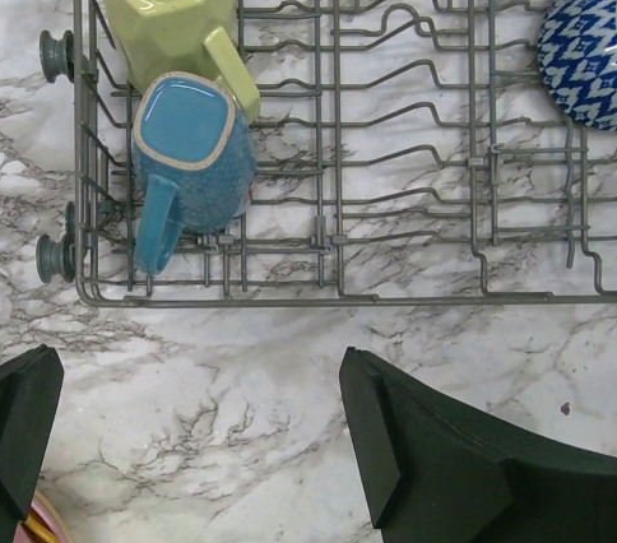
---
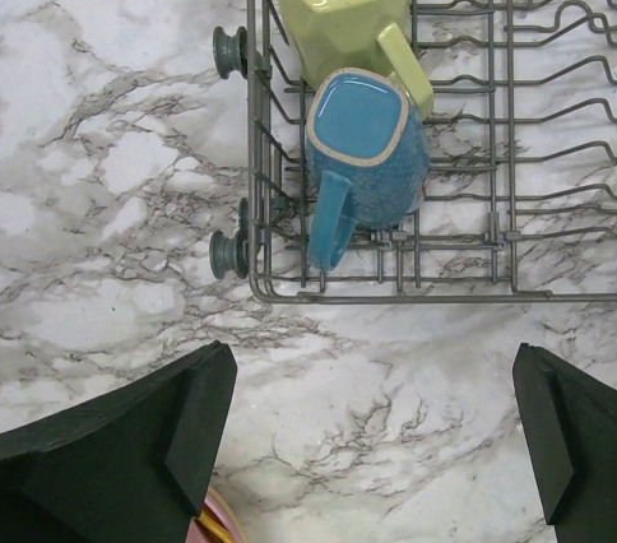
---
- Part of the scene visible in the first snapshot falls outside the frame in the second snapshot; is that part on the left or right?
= right
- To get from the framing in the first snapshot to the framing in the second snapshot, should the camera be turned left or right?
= left
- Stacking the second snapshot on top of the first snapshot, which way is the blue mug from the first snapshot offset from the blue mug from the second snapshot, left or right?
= left
